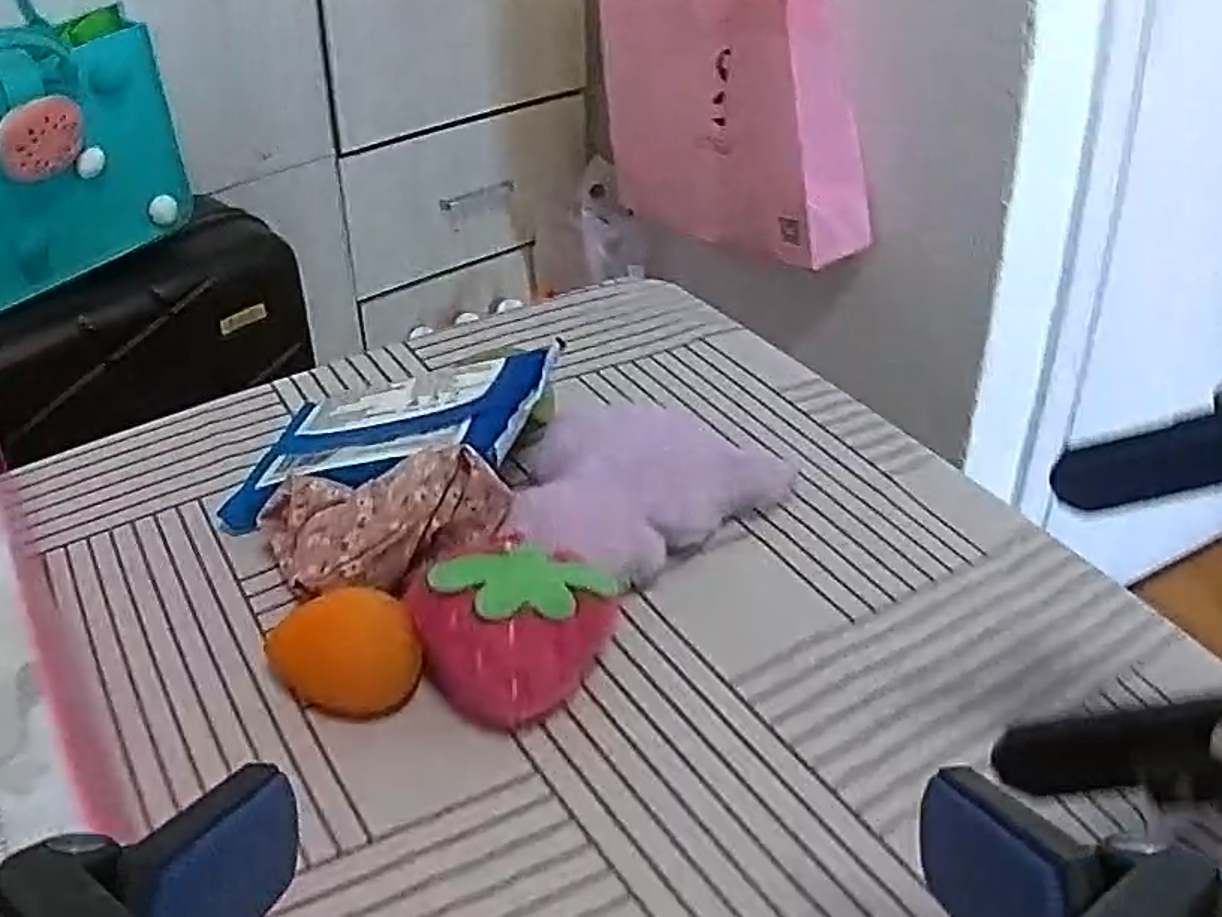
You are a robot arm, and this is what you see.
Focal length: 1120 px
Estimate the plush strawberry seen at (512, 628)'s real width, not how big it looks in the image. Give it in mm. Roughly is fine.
63 millimetres
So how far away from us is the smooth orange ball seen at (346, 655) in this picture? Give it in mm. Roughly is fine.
338 millimetres
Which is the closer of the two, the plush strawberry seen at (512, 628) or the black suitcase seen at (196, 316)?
the plush strawberry
